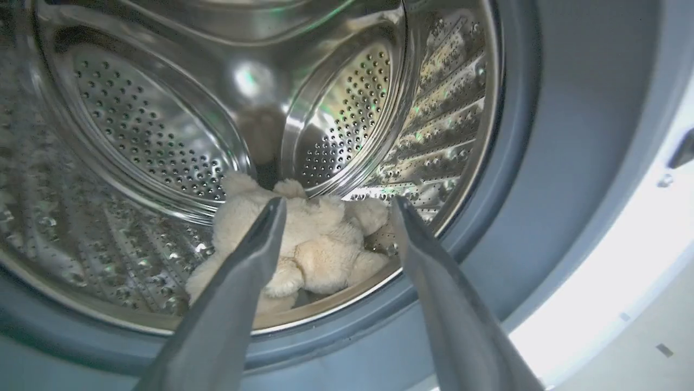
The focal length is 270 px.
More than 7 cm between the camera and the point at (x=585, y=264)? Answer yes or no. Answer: Yes.
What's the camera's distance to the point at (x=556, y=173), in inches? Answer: Roughly 6.1 in.
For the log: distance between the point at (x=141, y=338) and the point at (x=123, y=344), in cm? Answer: Straight line: 1.3 cm.
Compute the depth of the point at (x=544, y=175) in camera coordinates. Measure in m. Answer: Depth: 0.163 m.
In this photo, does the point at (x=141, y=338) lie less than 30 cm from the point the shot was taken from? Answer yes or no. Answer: Yes.
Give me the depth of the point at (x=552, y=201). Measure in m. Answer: About 0.161 m.
